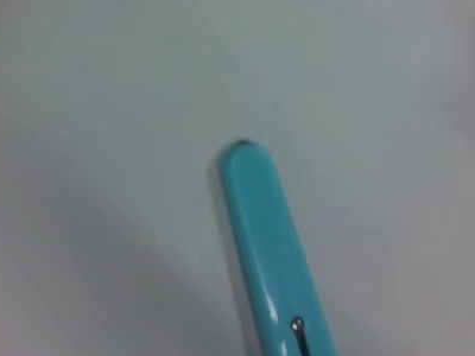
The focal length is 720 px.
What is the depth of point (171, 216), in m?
0.202
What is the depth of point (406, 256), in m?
0.208
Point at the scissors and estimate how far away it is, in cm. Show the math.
Position in the image: (279, 258)
Edge pixels: (241, 264), (300, 245)
Size in pixels = √((300 - 241)² + (264 - 245)²) = 62 px
Actual size ≈ 1.7 cm
Distance from the camera = focal length × actual size / size in pixels = 720 × 1.7 / 62 = 19.7 cm
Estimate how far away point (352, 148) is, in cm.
20.9
